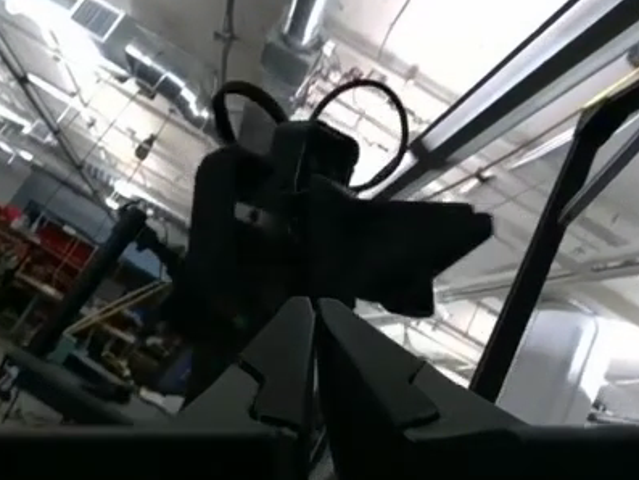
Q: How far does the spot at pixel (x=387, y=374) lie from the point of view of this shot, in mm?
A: 73 millimetres or so.
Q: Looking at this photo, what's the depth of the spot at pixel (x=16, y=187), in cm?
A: I'd say 389.6 centimetres.
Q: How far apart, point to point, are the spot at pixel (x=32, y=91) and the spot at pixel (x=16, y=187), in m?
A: My estimate is 0.814 metres.
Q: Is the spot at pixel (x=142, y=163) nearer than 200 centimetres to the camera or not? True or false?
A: false
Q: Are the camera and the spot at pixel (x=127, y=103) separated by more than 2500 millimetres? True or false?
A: true
